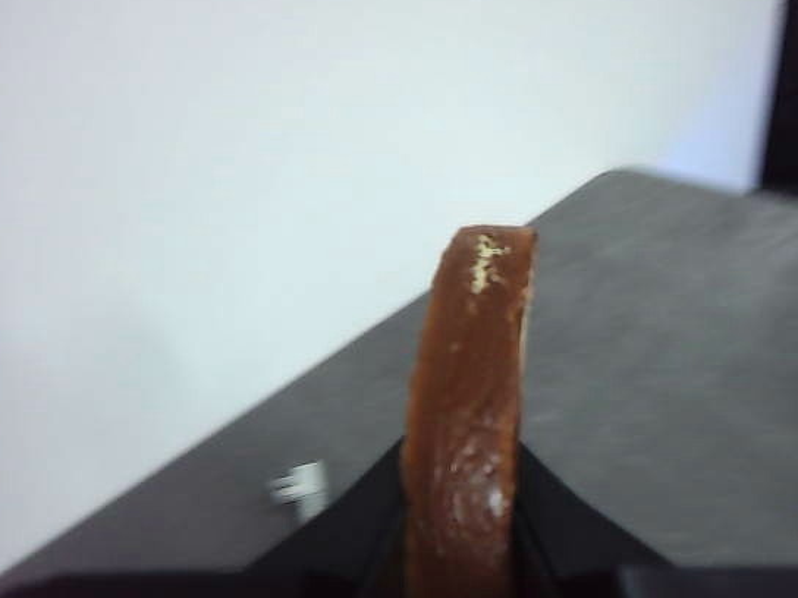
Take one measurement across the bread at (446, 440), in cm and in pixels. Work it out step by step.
True size ≈ 1.6 cm
Edges: (405, 438), (516, 445)
Apparent size = √((516 − 405)² + (445 − 438)²) = 111 px
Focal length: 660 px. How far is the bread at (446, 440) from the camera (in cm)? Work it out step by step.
Distance from the camera = focal length × true size ÷ apparent size = 660 × 1.6 ÷ 111 = 9.5 cm
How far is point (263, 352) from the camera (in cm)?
73.6
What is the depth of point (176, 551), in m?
0.605
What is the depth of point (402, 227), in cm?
83.3
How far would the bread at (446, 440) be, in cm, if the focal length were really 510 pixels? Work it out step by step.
Distance from the camera = focal length × true size ÷ apparent size = 510 × 1.6 ÷ 111 = 7.4 cm
